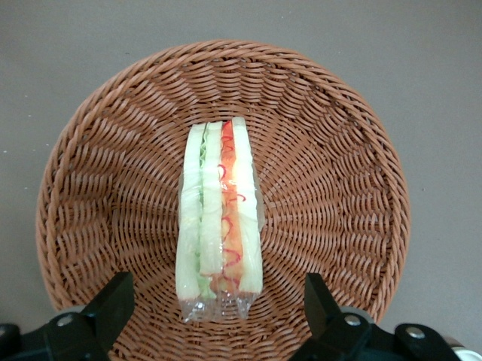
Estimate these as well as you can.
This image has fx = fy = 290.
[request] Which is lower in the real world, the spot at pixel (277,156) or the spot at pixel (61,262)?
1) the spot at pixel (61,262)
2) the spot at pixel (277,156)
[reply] 2) the spot at pixel (277,156)
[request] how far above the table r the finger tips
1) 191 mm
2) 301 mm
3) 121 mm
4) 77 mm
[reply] 3) 121 mm
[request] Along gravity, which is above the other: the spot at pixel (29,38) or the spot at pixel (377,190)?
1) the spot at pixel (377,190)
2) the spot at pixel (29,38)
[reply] 1) the spot at pixel (377,190)
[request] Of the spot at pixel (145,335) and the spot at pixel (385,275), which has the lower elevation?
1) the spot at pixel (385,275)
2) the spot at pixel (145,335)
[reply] 2) the spot at pixel (145,335)
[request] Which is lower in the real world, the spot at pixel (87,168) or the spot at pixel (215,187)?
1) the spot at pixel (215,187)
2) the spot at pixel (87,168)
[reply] 2) the spot at pixel (87,168)
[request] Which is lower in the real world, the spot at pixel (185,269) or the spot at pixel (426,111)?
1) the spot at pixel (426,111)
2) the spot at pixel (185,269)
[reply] 1) the spot at pixel (426,111)
